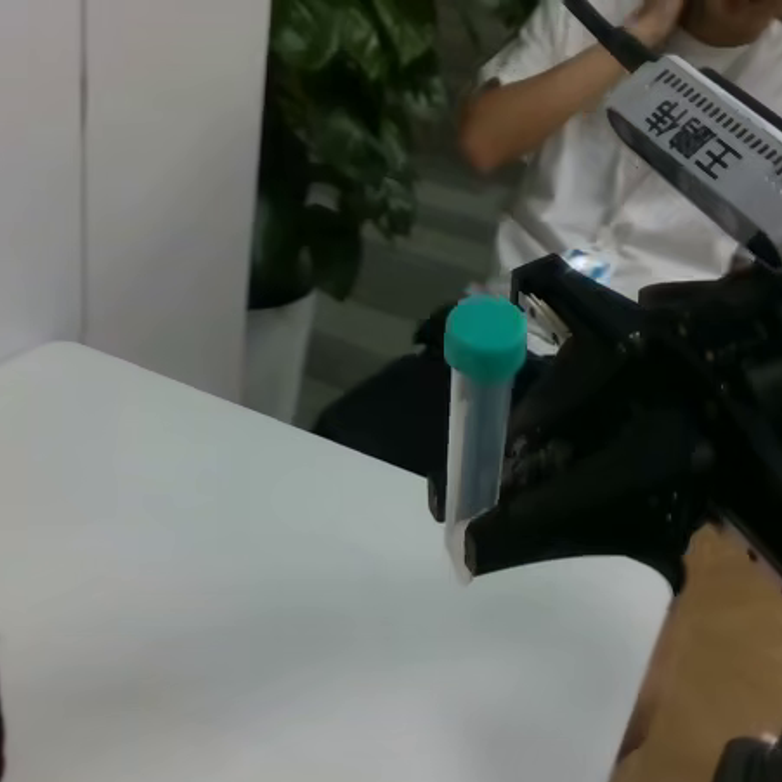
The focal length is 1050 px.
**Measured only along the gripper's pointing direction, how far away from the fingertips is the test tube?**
approx. 16.6 cm

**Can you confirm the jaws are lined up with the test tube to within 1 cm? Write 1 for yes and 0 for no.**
0

